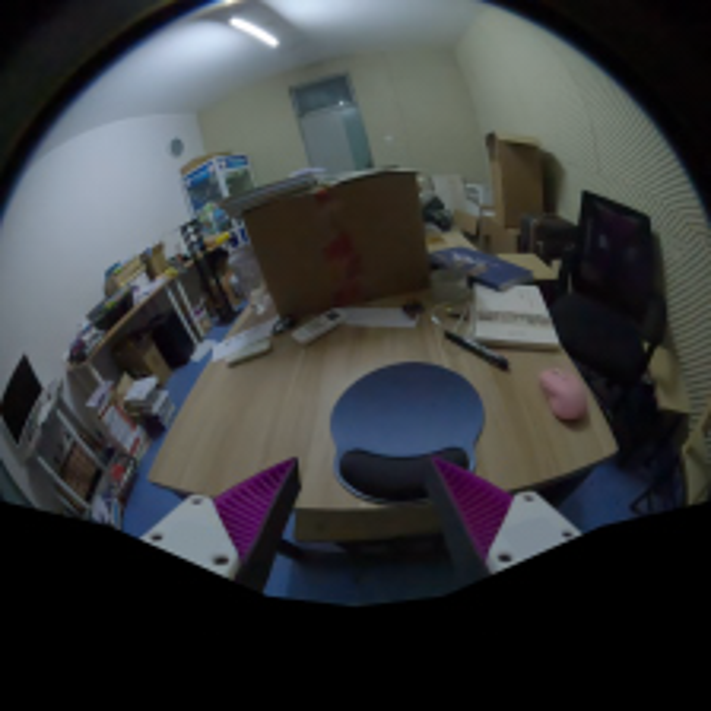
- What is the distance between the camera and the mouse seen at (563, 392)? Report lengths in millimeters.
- Roughly 317 mm
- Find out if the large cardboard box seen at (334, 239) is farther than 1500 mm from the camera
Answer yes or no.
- No
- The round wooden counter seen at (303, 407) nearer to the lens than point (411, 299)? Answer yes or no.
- Yes
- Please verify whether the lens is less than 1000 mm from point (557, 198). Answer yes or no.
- No
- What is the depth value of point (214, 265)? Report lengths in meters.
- Roughly 2.700 m
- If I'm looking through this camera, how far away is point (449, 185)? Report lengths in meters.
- Roughly 2.870 m
